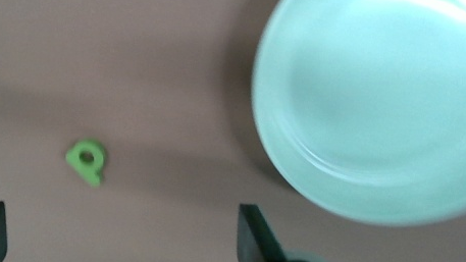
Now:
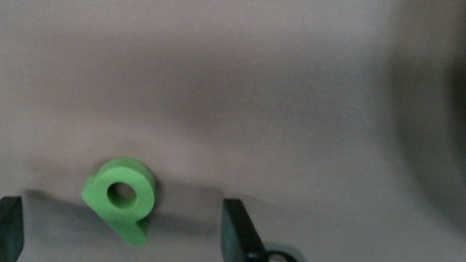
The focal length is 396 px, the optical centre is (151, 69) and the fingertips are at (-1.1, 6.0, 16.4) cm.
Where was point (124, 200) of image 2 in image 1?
[87, 160]
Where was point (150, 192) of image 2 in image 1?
[101, 156]
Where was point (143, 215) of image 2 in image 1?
[98, 169]
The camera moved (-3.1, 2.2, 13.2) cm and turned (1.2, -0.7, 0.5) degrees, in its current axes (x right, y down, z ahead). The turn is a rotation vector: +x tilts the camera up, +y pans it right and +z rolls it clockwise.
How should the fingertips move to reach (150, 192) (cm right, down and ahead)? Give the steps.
Same point in image 1: (101, 156)
Lens distortion: small
Corrected for the turn = (101, 156) rotated by (-1.2, 0.7, -0.5) degrees = (106, 165)
Shift in x = 106 - 150 = -44 px
Pixels from centre = 106 - 151 = -45 px
Depth = (focal length * move right - pixels from centre * move ahead) / shift = (396 * (-3.1) - (-45) * 13.2) / (-44) = (-1227.6 - (-594)) / (-44) = -633.6 / (-44) = 14.4 cm
Right of the camera = (x - centre x) * depth / focal length = (150 - 151) * 14.4 / 396 = 0.0 cm
Down from the camera = (y - centre y) * depth / focal length = (192 - 69) * 14.4 / 396 = 4.5 cm
From the fingertips = (right, down, depth) - fingertips = (0.0, 4.5, 14.4) - (-1.1, 6.0, 16.4) = (1.1, -1.5, -2.0) cm
Between the fingers? maybe
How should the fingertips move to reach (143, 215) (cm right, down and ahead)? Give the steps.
Same point in image 1: (98, 169)
Lens distortion: small
Corrected for the turn = (98, 169) rotated by (-1.2, 0.7, -0.5) degrees = (104, 178)
Shift in x = 104 - 143 = -39 px
Pixels from centre = 104 - 151 = -47 px
Depth = (focal length * move right - pixels from centre * move ahead) / shift = (396 * (-3.1) - (-47) * 13.2) / (-39) = (-1227.6 - (-620.4)) / (-39) = -607.2 / (-39) = 15.6 cm
Right of the camera = (x - centre x) * depth / focal length = (143 - 151) * 15.6 / 396 = -0.3 cm
Down from the camera = (y - centre y) * depth / focal length = (215 - 69) * 15.6 / 396 = 5.8 cm
From the fingertips = (right, down, depth) - fingertips = (-0.3, 5.8, 15.6) - (-1.1, 6.0, 16.4) = (0.8, -0.2, -0.8) cm
Between the fingers? yes
